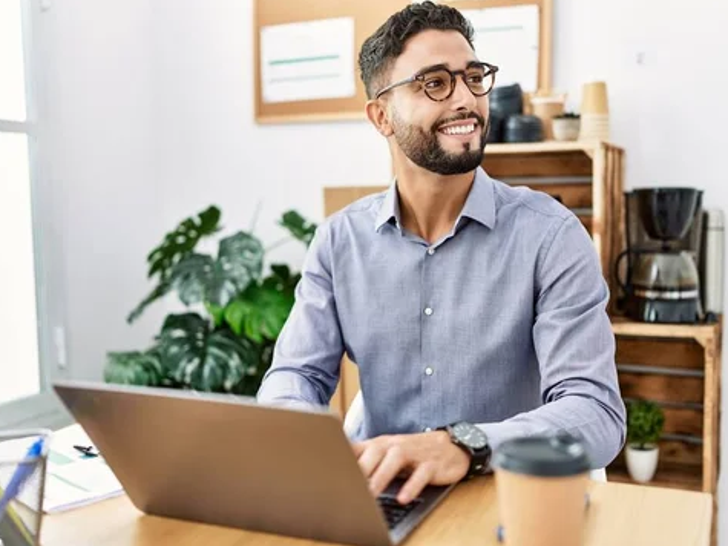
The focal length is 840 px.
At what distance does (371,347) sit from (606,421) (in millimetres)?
451

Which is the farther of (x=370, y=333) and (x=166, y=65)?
(x=166, y=65)

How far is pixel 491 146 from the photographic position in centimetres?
240

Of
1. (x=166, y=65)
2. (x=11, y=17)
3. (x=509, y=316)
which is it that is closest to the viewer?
(x=509, y=316)

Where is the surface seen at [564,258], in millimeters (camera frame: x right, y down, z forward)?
(341, -25, 1421)

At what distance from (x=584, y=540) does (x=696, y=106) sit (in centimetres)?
193

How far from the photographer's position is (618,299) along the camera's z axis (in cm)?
240

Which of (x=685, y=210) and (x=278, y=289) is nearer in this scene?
(x=685, y=210)

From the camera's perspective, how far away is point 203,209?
10.6 feet

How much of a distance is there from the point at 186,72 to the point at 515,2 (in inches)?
50.3

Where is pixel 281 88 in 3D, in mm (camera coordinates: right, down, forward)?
(-301, -672, 3051)

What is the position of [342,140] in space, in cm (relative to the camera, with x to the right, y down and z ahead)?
(-8, -47, 298)

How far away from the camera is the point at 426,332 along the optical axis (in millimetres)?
1483

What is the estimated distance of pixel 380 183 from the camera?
116 inches

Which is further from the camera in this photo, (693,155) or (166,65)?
(166,65)

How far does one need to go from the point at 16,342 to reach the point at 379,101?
5.63 ft

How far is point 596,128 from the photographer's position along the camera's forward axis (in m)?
2.35

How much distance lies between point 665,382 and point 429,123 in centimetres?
141

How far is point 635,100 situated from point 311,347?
153 cm

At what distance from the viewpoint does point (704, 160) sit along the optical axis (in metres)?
2.48

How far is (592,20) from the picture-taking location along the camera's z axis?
8.55 feet

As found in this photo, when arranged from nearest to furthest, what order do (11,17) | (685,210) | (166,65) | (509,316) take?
(509,316), (685,210), (11,17), (166,65)

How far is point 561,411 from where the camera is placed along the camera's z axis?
47.8 inches
